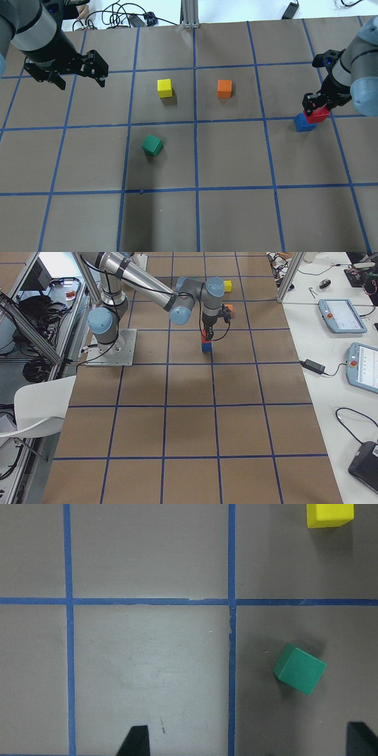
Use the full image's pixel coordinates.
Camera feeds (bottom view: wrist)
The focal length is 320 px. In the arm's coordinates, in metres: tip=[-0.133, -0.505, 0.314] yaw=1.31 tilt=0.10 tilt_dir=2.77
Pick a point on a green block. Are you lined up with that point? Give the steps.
Green block: pixel (299, 668)
Spot straight below the gripper: (228, 650)
Gap right in the picture ≈ 0.092 m
Gap up in the picture ≈ -0.019 m
Picture right, in the arm's axes = (cos(yaw), sin(yaw)) = (cos(1.31), sin(1.31)) = (0.258, 0.966)
Picture up, in the arm's axes = (-sin(yaw), cos(yaw)) = (-0.966, 0.258)
Move = gap right · picture right + gap up · picture up = 0.092 · (0.258, 0.966) + (-0.019) · (-0.966, 0.258) = (0.042, 0.084) m
New position = tip + move = (-0.133, -0.505) + (0.042, 0.084) = (-0.091, -0.421) m
Distance to move = √(0.042² + 0.084²) = 0.094 m
Lined up (within 0.02 m)? 0.094 ≥ 0.02, so no
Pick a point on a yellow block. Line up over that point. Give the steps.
Yellow block: pixel (330, 504)
Spot straight below the gripper: (228, 650)
Gap right in the picture ≈ 0.133 m
Gap up in the picture ≈ 0.194 m
Picture right, in the arm's axes = (cos(yaw), sin(yaw)) = (cos(1.31), sin(1.31)) = (0.258, 0.966)
Picture up, in the arm's axes = (-sin(yaw), cos(yaw)) = (-0.966, 0.258)
Move = gap right · picture right + gap up · picture up = 0.133 · (0.258, 0.966) + 0.194 · (-0.966, 0.258) = (-0.153, 0.179) m
New position = tip + move = (-0.133, -0.505) + (-0.153, 0.179) = (-0.286, -0.326) m
Distance to move = √((-0.153)² + 0.179²) = 0.235 m
Lined up already (within 0.02 m)? 0.235 ≥ 0.02, so no
